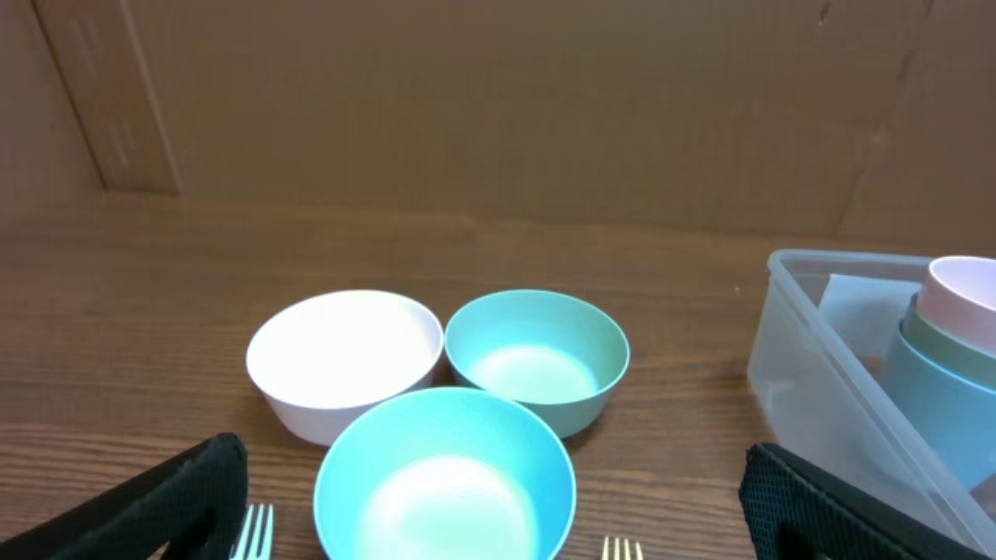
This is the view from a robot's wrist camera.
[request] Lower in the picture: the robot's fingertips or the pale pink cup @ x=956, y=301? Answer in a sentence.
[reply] The robot's fingertips are lower in the picture.
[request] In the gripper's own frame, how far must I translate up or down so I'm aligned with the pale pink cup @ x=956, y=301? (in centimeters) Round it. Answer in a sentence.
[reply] For the arm to point straight at the pale pink cup @ x=956, y=301, its up/down shift in the gripper's frame is 4 centimetres down.
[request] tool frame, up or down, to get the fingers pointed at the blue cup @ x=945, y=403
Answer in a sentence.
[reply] In the tool frame, the vertical direction toward the blue cup @ x=945, y=403 is down.
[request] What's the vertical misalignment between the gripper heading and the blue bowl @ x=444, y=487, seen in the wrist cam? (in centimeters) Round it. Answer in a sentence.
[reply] Measured in the wrist cam image, the blue bowl @ x=444, y=487's vertical distance from the end effector's aim line is 15 centimetres down.
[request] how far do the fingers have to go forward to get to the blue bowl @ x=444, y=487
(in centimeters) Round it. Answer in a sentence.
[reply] The fingertips would draw even with the blue bowl @ x=444, y=487 after a forward move of 13 centimetres.
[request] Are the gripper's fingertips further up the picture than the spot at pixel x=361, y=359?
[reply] No.
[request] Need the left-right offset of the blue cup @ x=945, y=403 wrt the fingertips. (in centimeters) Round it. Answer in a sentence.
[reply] Seen from the wrist camera, the blue cup @ x=945, y=403 is offset from the fingertips by 23 centimetres to the right.
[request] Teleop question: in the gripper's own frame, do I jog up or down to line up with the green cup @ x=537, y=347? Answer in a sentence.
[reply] In the gripper's own frame, the vertical direction toward the green cup @ x=537, y=347 is down.
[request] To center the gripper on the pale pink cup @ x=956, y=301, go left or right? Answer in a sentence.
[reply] Relative to the end effector, the pale pink cup @ x=956, y=301 falls on the right.
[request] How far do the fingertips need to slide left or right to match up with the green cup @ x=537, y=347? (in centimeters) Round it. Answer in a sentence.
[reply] Seen from the wrist camera, the green cup @ x=537, y=347 is offset from the fingertips by 3 centimetres to the right.
